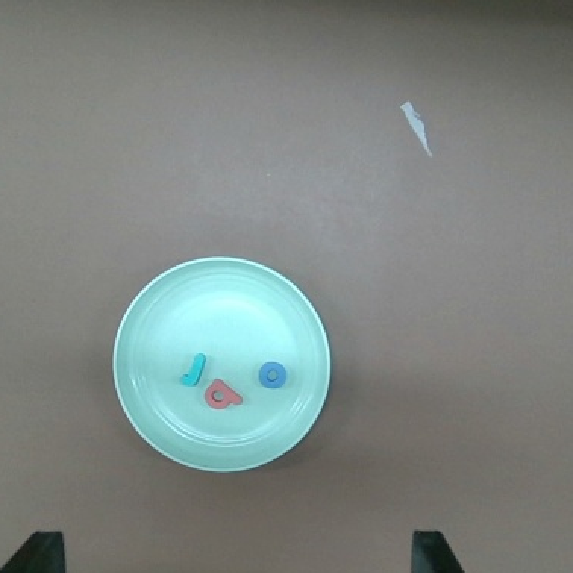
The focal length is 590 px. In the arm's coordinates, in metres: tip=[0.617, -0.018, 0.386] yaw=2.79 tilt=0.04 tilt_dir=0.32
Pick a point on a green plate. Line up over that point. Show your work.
Green plate: pixel (152, 332)
Going straight down, the gripper lands at: (281, 340)
Error right in the picture ≈ -0.122 m
Error up in the picture ≈ 0.010 m
Picture right, in the arm's axes = (cos(yaw), sin(yaw)) = (cos(2.79), sin(2.79)) = (-0.939, 0.344)
Picture up, in the arm's axes = (-sin(yaw), cos(yaw)) = (-0.344, -0.939)
Move = error right × picture right + error up × picture up = -0.122 × (-0.939, 0.344) + 0.010 × (-0.344, -0.939) = (0.111, -0.051) m
Target = tip + move = (0.617, -0.018) + (0.111, -0.051) = (0.728, -0.069) m
Distance to move = √(0.111² + (-0.051)²) = 0.122 m
Lined up to begin with (within 0.02 m)? 0.122 ≥ 0.02, so no
